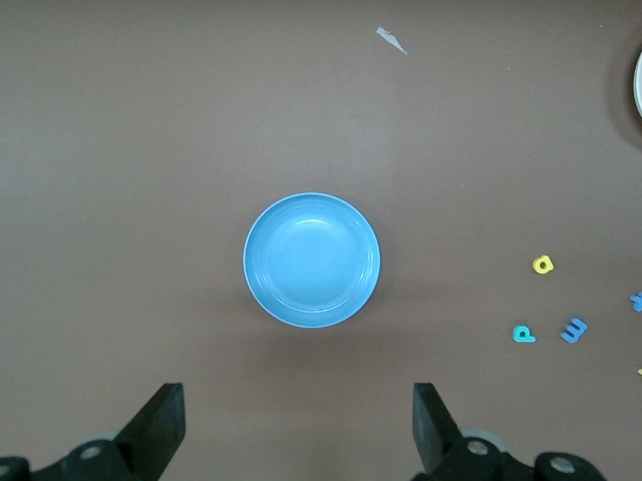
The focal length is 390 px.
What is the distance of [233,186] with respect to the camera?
22.65 inches

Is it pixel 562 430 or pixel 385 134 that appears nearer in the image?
pixel 385 134

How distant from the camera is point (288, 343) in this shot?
599 millimetres

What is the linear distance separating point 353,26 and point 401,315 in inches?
16.83

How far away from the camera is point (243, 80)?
559mm

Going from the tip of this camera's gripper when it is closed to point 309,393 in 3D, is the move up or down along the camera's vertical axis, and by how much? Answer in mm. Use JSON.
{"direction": "down", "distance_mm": 170}

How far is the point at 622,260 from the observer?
57.9 cm

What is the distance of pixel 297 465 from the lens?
61.9cm

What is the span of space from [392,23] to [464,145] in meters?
0.202

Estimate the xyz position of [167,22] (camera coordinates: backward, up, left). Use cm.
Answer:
(-55.1, 31.9, 22.5)

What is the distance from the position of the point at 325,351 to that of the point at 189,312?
21.8 cm

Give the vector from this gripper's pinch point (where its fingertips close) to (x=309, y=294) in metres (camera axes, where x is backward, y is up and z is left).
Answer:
(-0.418, -0.011, 0.012)

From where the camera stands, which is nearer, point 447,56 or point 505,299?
point 447,56

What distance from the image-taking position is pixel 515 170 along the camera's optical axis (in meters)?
0.568

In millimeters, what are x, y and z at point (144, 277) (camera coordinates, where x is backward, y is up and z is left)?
(-591, -49, 274)

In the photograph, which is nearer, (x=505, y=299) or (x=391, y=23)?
(x=391, y=23)

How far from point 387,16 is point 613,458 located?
0.762 metres

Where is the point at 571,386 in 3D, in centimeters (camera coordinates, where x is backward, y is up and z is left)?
(-60.2, -22.1, -38.6)

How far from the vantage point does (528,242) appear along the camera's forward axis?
0.579 m

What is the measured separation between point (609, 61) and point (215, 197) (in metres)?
0.601

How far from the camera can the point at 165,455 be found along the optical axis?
0.131 metres

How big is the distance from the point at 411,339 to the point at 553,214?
0.921 feet

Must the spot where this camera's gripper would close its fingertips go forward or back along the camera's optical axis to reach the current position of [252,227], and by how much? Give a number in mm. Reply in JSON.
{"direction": "forward", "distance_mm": 389}

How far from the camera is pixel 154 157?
1.877 feet

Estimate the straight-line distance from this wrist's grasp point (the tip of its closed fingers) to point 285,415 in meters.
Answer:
0.495
